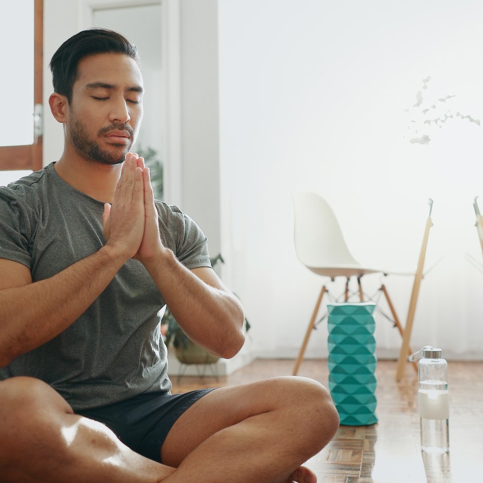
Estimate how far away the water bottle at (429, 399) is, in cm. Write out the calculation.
Edges: (427, 346), (439, 452)
True size ≈ 31.7 cm
Apparent size = √((439 − 427)² + (452 − 346)²) = 107 px
Focal length ≈ 690 px
Depth = focal length × true size / apparent size = 690 × 31.7 / 107 = 204.4 cm
